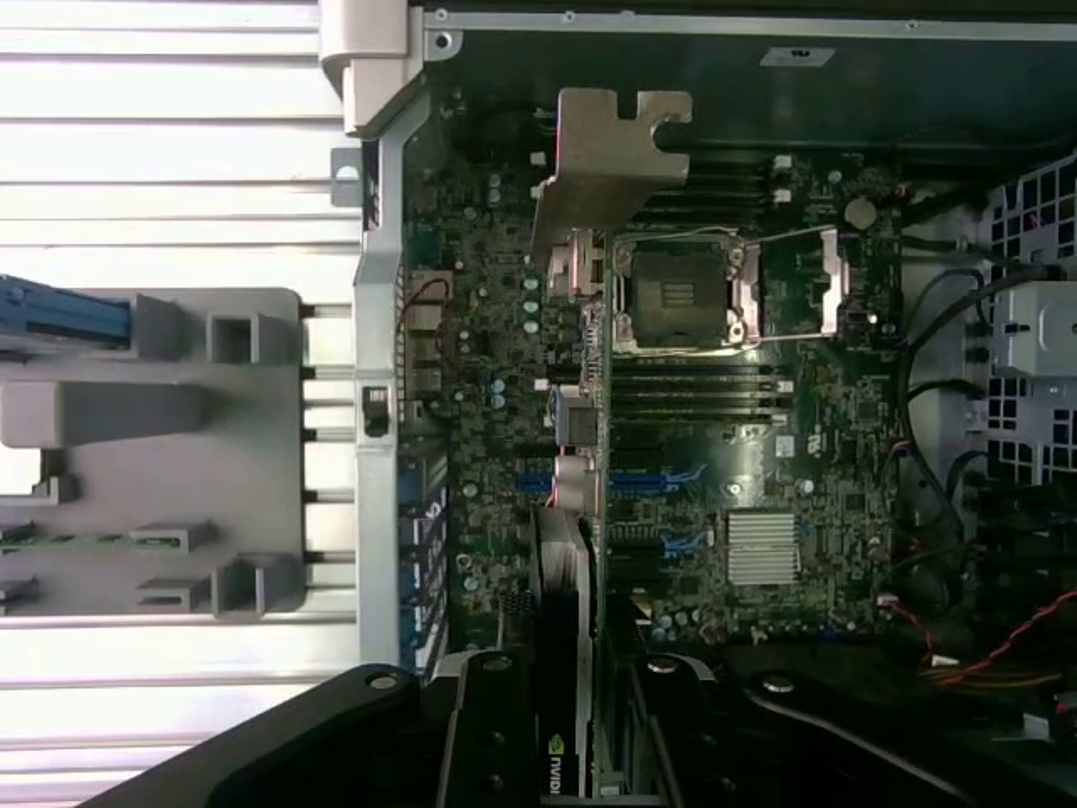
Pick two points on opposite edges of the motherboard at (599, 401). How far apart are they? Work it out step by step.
Physical size ≈ 29.4 cm
Edge pixels: (424, 404), (892, 397)
Size in pixels = √((892 − 424)² + (404 − 397)²) = 468 px
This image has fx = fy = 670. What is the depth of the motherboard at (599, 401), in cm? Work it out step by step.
Depth = focal length × physical size ÷ size in pixels = 670 × 29.4 ÷ 468 = 42.1 cm
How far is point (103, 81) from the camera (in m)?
0.418
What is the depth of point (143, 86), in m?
0.418
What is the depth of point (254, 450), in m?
0.424
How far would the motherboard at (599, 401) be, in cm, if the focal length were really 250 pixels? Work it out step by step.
Depth = focal length × physical size ÷ size in pixels = 250 × 29.4 ÷ 468 = 15.7 cm
